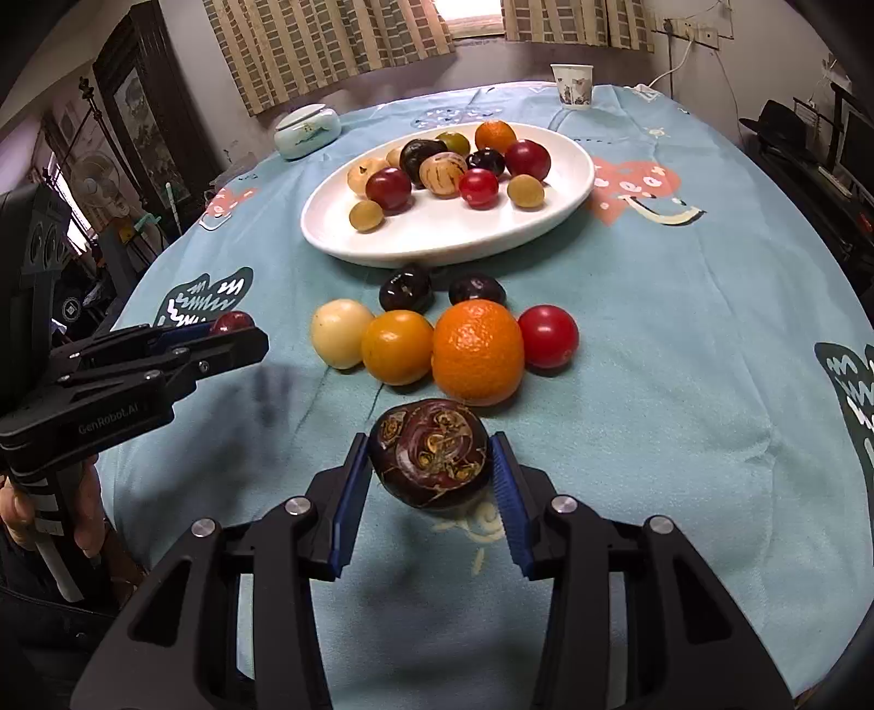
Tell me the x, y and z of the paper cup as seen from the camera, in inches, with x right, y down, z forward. (9.4, -16.6, 14.8)
